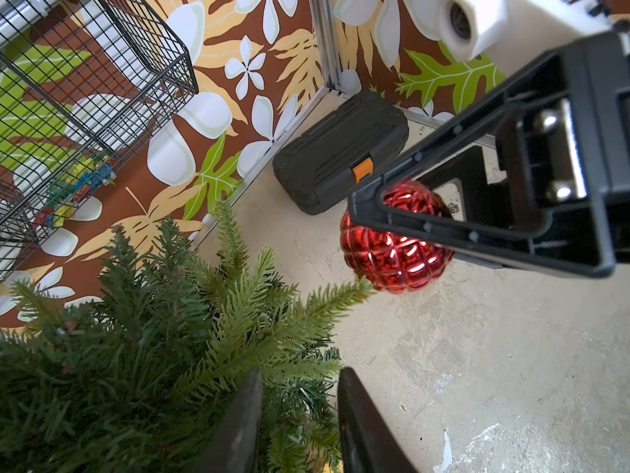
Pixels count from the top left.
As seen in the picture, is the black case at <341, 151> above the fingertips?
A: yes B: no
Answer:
A
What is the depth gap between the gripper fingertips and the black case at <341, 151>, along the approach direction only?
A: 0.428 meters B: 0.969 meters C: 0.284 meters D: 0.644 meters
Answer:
A
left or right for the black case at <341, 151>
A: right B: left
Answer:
A
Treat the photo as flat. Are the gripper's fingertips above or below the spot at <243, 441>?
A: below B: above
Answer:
B
